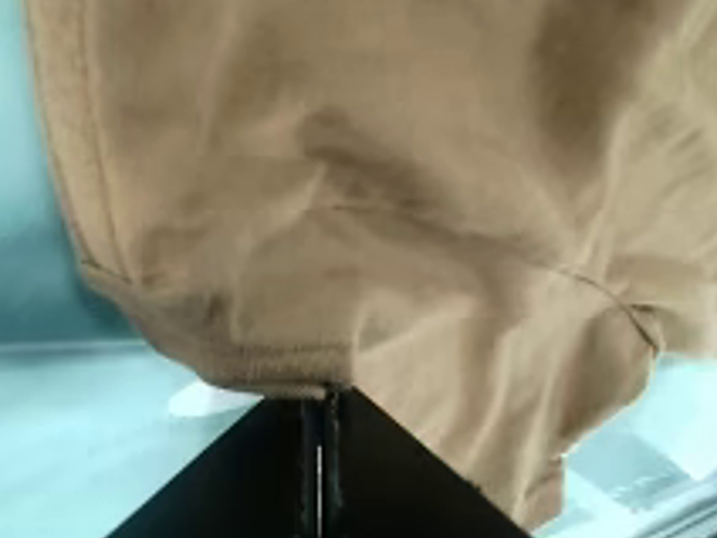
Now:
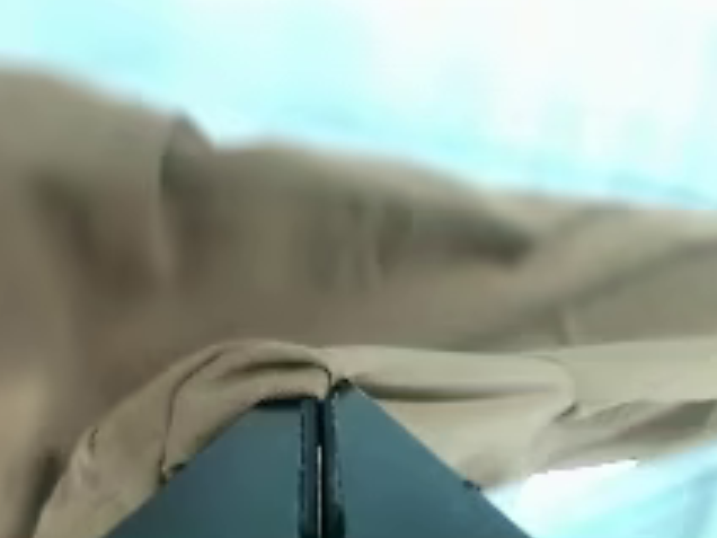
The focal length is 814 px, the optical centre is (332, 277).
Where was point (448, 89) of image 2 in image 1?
out of view
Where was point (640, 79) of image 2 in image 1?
out of view
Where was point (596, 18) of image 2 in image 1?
out of view
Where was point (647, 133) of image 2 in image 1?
out of view
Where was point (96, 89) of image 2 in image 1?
out of view
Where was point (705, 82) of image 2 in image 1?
out of view
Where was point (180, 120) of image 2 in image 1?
out of view
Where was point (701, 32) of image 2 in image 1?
out of view
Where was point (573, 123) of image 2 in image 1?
out of view
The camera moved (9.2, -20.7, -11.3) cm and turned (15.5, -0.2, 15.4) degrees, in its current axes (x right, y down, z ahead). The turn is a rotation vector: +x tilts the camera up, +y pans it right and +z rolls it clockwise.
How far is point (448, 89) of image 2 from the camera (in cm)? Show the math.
Same point in image 1: out of view, so can't triangulate
Depth ~ 32.3 cm
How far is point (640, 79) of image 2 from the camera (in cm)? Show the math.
Same point in image 1: out of view, so can't triangulate
Depth ~ 42.6 cm
